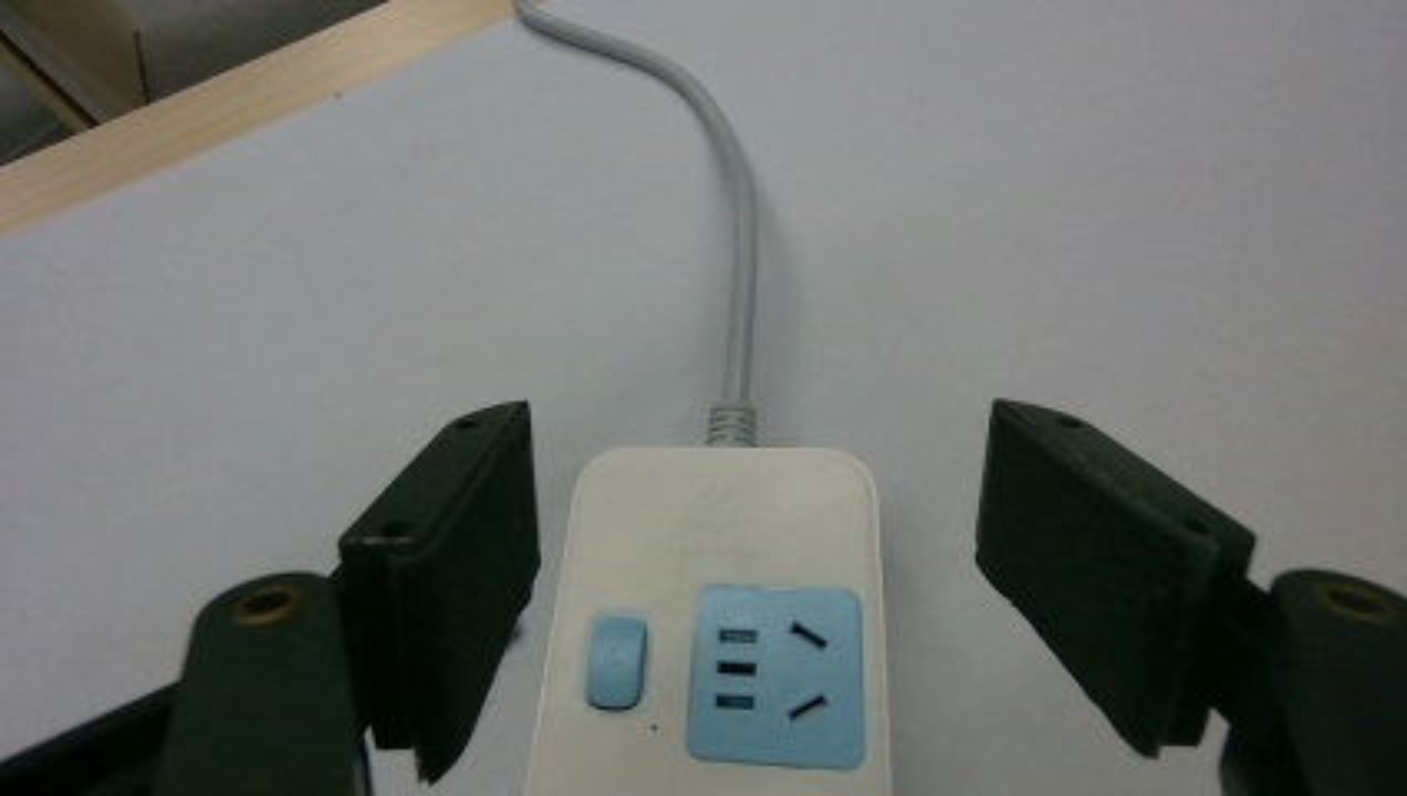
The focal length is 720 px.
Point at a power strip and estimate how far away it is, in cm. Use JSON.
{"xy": [721, 548], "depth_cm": 15.8}
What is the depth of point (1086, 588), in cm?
8.1
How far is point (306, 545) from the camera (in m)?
0.204
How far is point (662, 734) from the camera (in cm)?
14.1
